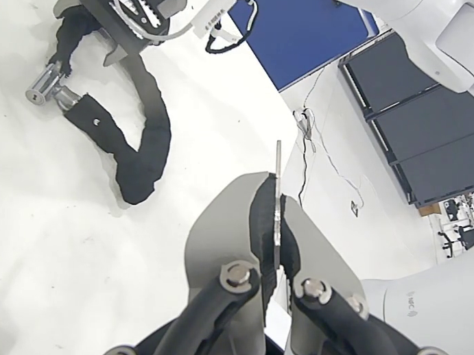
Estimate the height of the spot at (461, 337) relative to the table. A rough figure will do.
253 millimetres
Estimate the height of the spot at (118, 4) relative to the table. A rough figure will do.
156 millimetres
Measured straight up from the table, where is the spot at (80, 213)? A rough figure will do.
0 millimetres
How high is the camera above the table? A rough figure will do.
309 millimetres
